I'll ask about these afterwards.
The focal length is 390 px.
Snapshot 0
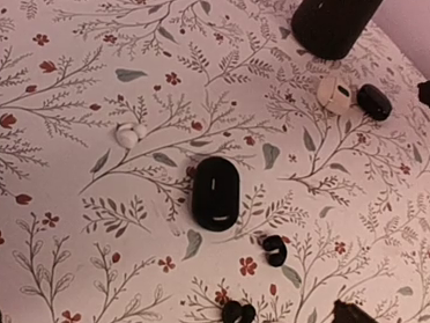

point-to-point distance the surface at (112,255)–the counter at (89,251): 0.017 metres
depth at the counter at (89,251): 0.271 metres
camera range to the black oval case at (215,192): 0.313 metres
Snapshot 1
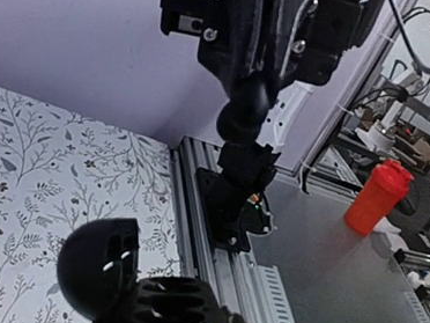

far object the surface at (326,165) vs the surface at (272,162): the surface at (326,165)
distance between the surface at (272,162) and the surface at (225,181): 0.079 metres
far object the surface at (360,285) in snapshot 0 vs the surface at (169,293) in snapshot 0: the surface at (360,285) in snapshot 0
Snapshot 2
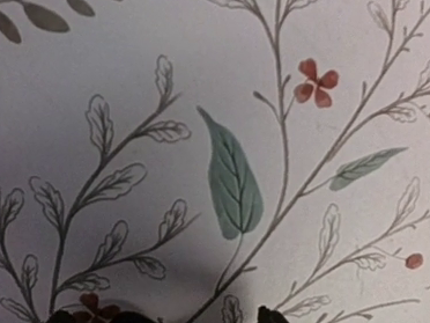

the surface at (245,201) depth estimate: 0.105 metres
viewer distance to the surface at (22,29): 0.088 metres
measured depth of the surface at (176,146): 0.099 metres
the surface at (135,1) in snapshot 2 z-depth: 0.094 metres
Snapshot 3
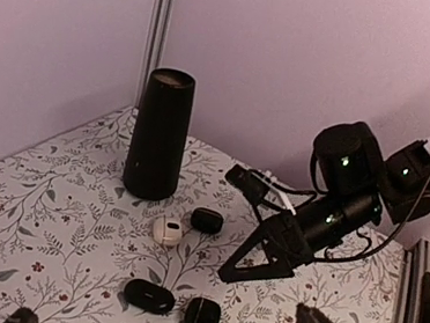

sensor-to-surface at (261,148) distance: 0.883 metres
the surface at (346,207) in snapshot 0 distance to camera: 0.393 metres
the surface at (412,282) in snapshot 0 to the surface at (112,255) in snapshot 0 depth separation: 0.099 metres
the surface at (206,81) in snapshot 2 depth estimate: 0.100 metres
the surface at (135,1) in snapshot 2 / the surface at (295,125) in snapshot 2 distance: 0.054 metres
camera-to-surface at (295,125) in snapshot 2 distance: 0.106 metres
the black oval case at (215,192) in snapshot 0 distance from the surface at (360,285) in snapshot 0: 0.171 metres
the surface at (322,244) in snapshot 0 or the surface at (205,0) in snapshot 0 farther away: the surface at (205,0) in snapshot 0
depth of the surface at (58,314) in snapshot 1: 0.369 metres
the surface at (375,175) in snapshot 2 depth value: 0.113 metres
